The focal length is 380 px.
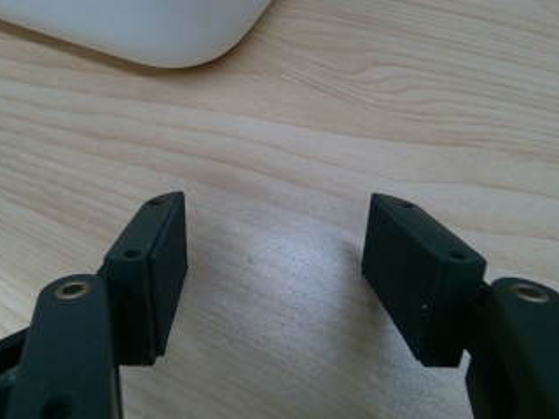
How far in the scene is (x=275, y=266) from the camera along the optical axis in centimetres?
10.9

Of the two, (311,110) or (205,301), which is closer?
(205,301)

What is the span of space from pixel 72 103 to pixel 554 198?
167 millimetres

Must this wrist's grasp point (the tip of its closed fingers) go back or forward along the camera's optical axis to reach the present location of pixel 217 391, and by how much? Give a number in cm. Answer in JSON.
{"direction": "back", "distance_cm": 2.1}

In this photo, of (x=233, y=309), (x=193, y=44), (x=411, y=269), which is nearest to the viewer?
(x=411, y=269)

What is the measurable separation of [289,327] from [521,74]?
137 mm

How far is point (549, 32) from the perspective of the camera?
0.17 m

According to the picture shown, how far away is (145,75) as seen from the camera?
14.2 cm

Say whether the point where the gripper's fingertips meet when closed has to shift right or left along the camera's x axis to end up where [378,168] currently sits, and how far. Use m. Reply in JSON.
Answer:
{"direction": "right", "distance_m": 0.034}

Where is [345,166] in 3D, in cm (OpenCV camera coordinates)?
(2.1, -1.4, 12.8)

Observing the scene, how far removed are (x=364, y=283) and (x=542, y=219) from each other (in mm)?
62

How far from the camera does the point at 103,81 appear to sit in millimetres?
139

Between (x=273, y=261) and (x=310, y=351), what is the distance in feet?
0.09

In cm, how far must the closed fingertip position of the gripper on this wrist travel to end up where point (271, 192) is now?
1.4

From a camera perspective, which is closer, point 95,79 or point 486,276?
point 486,276

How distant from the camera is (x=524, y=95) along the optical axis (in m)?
0.15

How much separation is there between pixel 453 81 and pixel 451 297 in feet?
0.36

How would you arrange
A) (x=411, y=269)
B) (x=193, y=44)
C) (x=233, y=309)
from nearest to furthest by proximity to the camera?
(x=411, y=269) → (x=233, y=309) → (x=193, y=44)

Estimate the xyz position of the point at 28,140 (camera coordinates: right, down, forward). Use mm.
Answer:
(-87, -24, 123)

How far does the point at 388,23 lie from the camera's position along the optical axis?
167mm

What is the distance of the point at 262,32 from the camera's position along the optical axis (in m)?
0.16

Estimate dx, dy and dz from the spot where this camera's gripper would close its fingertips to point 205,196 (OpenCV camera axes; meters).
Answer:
(-0.022, -0.011, 0.006)

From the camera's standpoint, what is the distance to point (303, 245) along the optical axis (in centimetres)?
11.3

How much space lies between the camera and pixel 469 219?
122 millimetres

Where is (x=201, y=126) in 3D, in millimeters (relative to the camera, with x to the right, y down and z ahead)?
(-28, -29, 132)

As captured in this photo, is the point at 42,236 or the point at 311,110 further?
the point at 311,110

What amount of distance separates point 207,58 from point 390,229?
0.301 ft
